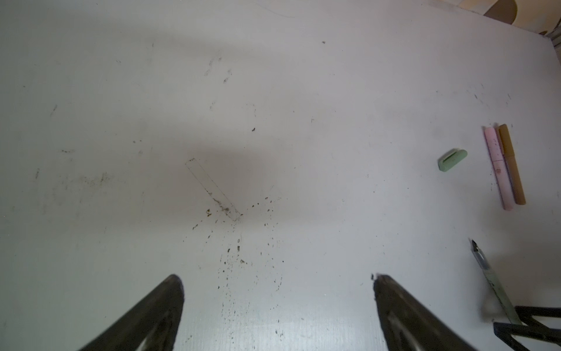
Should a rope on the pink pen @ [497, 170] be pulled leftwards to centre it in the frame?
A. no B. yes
B.
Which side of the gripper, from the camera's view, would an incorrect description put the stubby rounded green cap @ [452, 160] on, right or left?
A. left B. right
A.
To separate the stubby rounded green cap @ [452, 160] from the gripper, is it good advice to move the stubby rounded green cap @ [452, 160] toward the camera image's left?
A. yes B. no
B.
